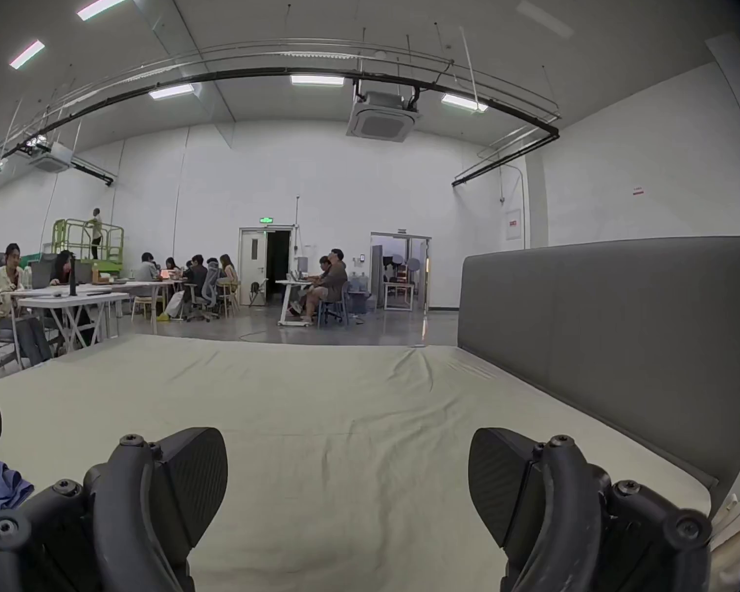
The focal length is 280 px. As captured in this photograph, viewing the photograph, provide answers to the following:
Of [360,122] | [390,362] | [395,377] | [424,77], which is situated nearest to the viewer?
[395,377]

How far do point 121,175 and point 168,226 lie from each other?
107.13 inches

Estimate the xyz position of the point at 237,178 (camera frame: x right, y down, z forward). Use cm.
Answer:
(-348.4, -318.1, 646.2)

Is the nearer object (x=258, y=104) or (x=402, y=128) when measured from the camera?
(x=402, y=128)

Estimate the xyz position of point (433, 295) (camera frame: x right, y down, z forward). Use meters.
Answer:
(1.803, -0.033, 7.767)

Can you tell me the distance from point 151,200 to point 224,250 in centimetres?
285.8

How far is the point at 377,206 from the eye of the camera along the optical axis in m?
7.28

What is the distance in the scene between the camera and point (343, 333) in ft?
14.12

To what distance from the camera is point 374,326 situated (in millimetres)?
5079

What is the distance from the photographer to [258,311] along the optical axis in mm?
5953

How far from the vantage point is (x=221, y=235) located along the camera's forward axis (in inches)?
255.78

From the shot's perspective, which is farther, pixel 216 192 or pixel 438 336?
pixel 216 192

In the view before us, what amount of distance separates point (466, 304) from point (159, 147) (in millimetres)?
9102

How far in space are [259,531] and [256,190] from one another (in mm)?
7601

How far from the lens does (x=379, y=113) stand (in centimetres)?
357.1

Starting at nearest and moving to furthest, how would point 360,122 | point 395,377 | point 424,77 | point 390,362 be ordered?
point 395,377, point 390,362, point 360,122, point 424,77

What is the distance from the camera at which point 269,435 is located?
0.55m

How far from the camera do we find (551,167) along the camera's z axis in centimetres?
649.5

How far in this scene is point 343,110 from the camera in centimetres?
633.9

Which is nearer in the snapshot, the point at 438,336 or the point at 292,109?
the point at 438,336

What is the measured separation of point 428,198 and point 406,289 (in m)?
2.66

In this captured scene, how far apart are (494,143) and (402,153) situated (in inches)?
108.63

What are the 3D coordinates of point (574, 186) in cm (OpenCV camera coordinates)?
(548.0, -289.0, 577.2)
